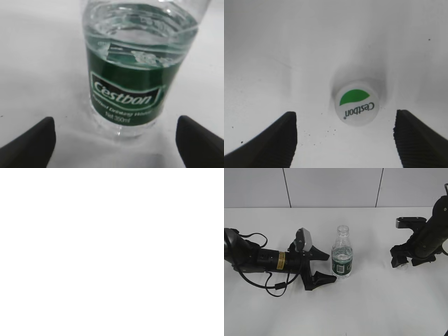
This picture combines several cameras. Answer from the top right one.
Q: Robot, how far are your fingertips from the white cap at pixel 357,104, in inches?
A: 0.6 inches from the fingertips.
